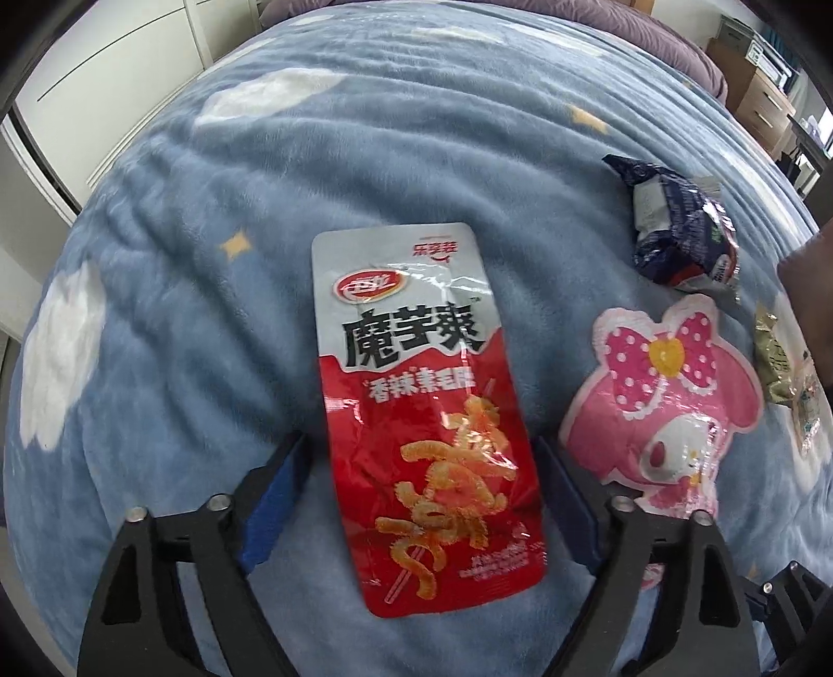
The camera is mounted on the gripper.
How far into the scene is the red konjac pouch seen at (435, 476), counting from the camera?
~3.4 in

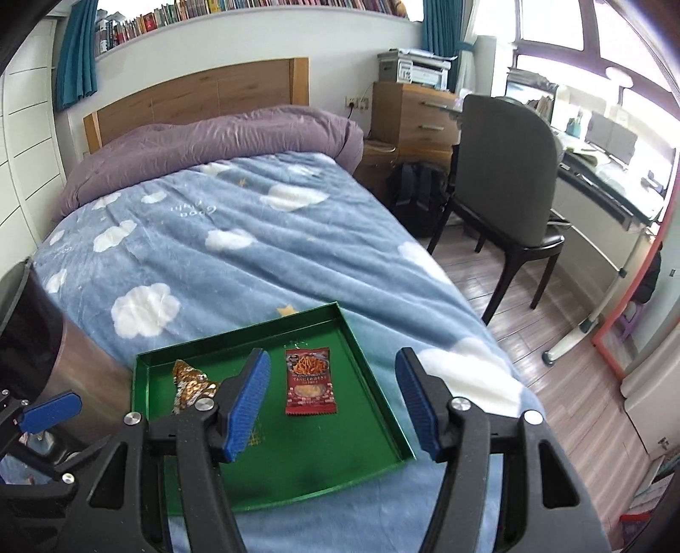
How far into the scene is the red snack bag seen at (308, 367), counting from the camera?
~11.8 in

